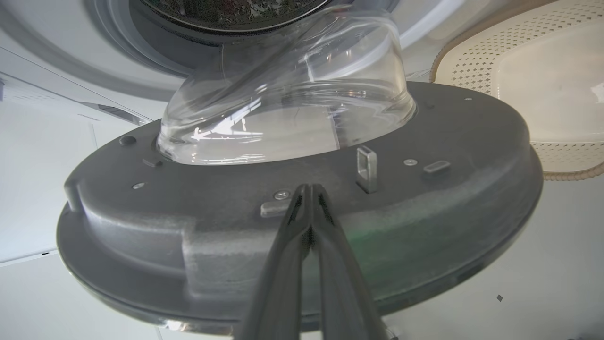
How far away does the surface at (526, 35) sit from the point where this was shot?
27.8 centimetres.

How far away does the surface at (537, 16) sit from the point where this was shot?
24.8 centimetres.

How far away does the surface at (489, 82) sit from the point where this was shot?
39.8 centimetres.

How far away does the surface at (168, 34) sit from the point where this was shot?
28.5 centimetres.

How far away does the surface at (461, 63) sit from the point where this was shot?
35.6 centimetres.

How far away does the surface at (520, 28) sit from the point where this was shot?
26.9 centimetres.

